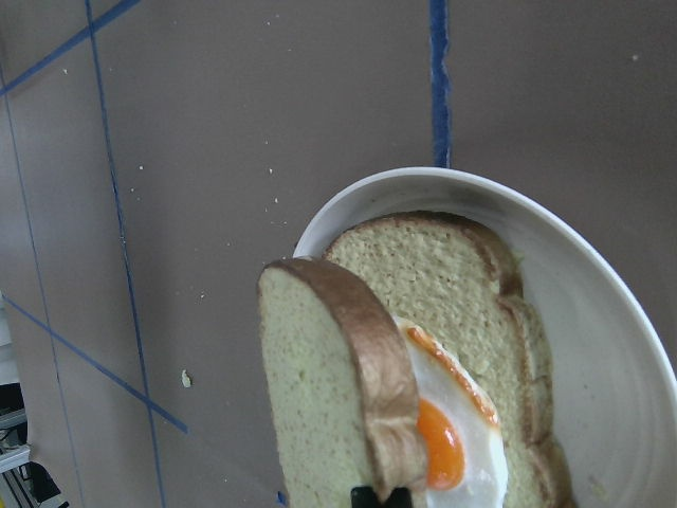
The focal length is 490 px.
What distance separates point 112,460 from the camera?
0.709 meters

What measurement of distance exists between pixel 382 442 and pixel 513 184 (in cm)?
12.0

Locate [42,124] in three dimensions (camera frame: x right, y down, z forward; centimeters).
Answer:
(-39.8, -17.2, 65.4)

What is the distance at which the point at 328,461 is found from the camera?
0.159m

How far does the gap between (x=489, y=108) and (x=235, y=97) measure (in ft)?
0.616

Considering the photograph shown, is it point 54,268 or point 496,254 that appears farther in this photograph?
point 54,268

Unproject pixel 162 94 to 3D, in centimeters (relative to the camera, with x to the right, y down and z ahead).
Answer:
(-14.5, -12.9, 40.0)

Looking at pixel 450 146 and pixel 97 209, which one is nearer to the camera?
pixel 450 146

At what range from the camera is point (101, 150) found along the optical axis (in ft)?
1.706

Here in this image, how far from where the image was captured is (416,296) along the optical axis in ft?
0.709

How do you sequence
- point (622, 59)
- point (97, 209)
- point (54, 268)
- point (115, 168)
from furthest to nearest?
1. point (54, 268)
2. point (97, 209)
3. point (115, 168)
4. point (622, 59)

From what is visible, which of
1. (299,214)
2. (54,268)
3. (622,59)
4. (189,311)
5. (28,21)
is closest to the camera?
(622,59)

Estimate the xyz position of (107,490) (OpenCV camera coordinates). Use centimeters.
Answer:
(-36.2, 37.1, 75.9)

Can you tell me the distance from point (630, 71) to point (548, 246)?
0.065 metres

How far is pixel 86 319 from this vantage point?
2.212 ft

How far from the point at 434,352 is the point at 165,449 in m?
0.450

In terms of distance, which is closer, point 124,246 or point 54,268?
point 124,246

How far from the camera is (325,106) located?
0.270 meters

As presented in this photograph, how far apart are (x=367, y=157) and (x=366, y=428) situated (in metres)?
0.155

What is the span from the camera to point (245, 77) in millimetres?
317

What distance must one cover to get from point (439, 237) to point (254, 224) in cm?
17.2

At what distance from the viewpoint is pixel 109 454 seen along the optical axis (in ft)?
2.337

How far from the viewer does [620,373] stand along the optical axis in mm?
177
